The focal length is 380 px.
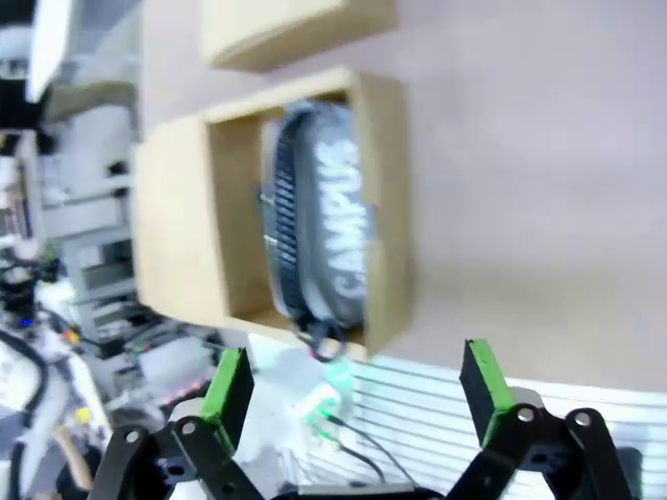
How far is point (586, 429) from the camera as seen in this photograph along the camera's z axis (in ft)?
0.254

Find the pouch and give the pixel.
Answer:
(324, 230)

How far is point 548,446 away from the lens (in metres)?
0.080

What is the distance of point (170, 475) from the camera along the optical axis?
0.086 metres

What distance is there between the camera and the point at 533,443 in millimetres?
81

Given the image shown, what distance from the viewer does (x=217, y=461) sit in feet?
0.254

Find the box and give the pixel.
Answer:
(388, 199)
